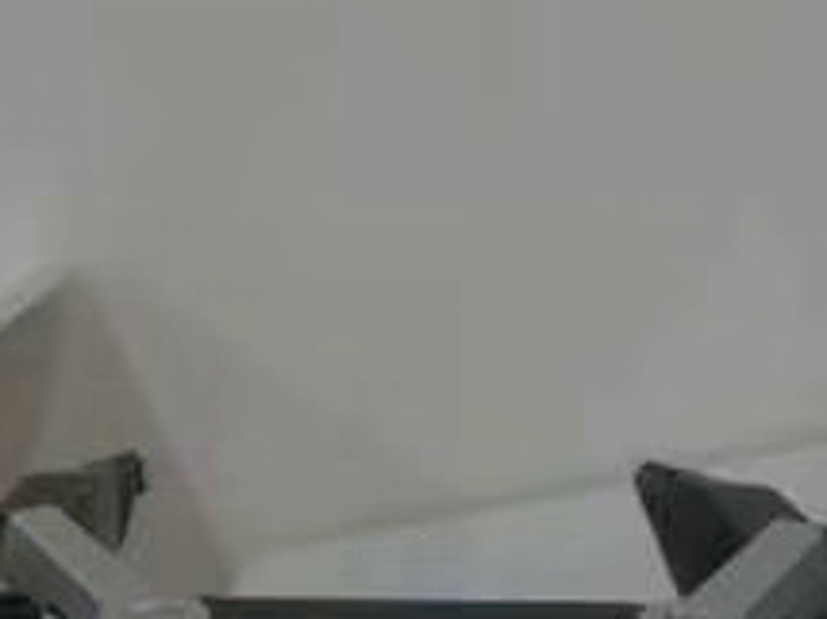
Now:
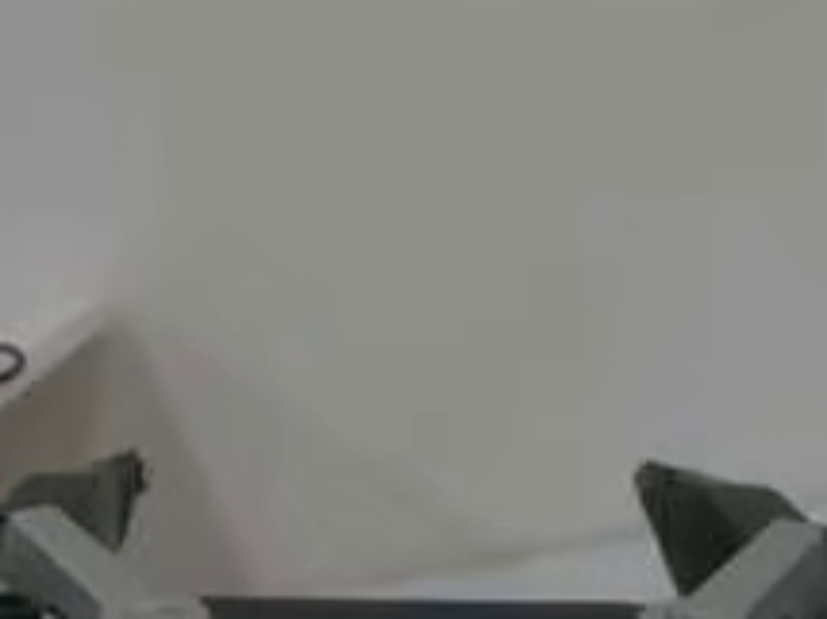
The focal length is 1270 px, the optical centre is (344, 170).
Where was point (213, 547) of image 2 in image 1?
[175, 499]
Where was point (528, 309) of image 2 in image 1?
[483, 262]
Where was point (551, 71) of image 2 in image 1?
[505, 24]
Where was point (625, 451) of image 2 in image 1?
[579, 402]
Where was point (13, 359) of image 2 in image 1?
out of view
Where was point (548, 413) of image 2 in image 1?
[503, 365]
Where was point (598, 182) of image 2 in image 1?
[551, 135]
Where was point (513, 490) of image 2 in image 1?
[469, 441]
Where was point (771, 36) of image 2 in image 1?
out of view
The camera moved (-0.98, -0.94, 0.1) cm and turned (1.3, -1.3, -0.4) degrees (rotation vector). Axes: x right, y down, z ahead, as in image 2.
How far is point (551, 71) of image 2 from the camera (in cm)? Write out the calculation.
In image 1: (505, 24)
Lens distortion: small
Without the rotation = (505, 24) rotated by (-1.3, 1.3, 0.4) degrees = (535, 54)
Disparity in y = 54 - 71 = -17 px
Pixels from centre = 54 - 170 = -116 px
Depth = (focal length × move down - pixels from centre × move ahead) / disparity = (1270 × (-0.94) - (-116) × 0.1) / (-17) = (-1193.8 - (-11.6)) / (-17) = -1182.2 / (-17) = 69.5 cm
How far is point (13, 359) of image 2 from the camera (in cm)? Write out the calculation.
In image 1: out of view, so can't triangulate
Depth ≈ 63.0 cm
